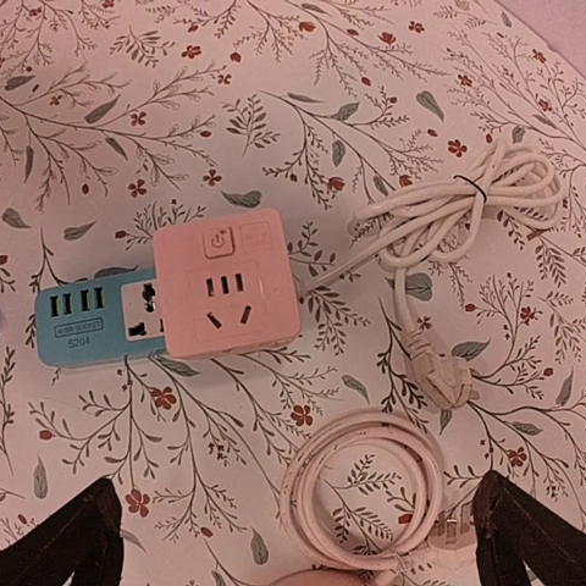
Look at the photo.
**Turn this picture upside down. Is the pink socket cube near (226,289) then on the left or right of the teal power strip?**
left

**Stitching this image onto the left end of a panorama, would the teal power strip sit nearer the stitch line than the far edge?**
no

